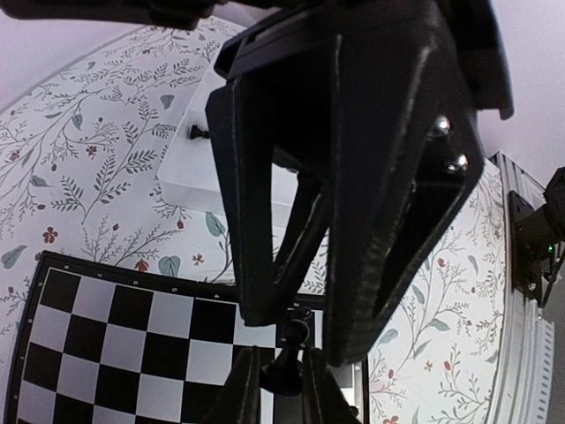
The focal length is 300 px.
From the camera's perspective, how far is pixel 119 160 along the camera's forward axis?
28.5 centimetres

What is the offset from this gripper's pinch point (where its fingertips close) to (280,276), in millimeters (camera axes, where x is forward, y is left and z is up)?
(11, 0, 27)

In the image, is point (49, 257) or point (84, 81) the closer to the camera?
point (49, 257)

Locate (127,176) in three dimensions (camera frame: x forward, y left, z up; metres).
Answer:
(0.277, 0.154, 0.032)

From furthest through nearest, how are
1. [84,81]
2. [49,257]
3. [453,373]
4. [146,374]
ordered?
[84,81] → [453,373] → [49,257] → [146,374]

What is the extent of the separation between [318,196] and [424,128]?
0.07m

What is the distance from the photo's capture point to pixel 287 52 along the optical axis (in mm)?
75

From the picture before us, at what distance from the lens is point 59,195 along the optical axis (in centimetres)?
24.6

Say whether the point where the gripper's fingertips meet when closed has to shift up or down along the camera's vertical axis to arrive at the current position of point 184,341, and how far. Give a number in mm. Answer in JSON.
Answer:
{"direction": "down", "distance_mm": 45}

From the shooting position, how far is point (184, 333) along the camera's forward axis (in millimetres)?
199

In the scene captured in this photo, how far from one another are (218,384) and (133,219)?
0.532 feet

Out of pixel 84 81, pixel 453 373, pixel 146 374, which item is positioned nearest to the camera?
pixel 146 374

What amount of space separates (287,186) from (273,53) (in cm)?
23.5

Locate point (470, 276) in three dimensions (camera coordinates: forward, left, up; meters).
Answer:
(0.308, -0.230, -0.082)

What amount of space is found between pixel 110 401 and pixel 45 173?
0.778ft

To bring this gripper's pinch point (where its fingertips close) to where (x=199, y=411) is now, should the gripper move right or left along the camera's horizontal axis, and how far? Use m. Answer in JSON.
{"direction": "left", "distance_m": 0.056}

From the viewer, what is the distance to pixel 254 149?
9.3 cm

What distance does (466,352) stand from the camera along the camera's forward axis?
0.829 feet

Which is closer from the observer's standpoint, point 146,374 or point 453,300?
point 146,374

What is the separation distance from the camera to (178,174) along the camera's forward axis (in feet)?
0.95

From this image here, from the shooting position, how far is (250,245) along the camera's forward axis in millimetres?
93

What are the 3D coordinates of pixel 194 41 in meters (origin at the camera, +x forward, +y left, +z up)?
(0.447, 0.146, 0.284)

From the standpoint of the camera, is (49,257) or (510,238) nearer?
(49,257)

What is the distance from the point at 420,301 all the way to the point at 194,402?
0.23 m

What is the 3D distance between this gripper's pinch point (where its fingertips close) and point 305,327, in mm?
14

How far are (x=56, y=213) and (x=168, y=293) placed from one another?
145mm

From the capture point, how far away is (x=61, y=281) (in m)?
0.19
